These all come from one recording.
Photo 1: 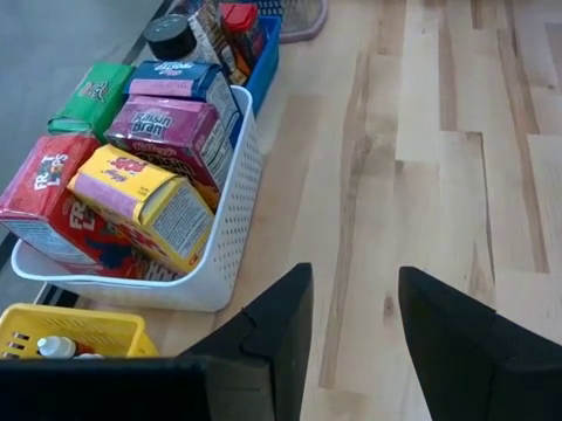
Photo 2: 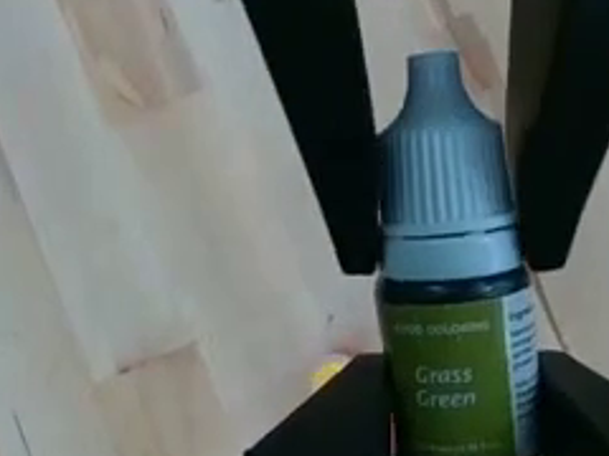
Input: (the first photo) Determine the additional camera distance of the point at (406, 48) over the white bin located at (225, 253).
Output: 16.9cm
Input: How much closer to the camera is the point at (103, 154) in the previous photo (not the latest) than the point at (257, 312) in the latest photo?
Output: 6.9cm
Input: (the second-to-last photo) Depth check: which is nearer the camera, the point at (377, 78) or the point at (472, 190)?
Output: the point at (472, 190)
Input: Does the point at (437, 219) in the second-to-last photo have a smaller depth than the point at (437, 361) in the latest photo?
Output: no
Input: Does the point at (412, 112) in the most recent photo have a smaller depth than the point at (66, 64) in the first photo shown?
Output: yes
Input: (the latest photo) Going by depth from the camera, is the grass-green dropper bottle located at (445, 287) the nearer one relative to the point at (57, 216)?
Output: yes
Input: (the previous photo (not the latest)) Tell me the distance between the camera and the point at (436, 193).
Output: 34.6cm
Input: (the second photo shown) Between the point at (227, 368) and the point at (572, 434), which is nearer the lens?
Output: the point at (572, 434)
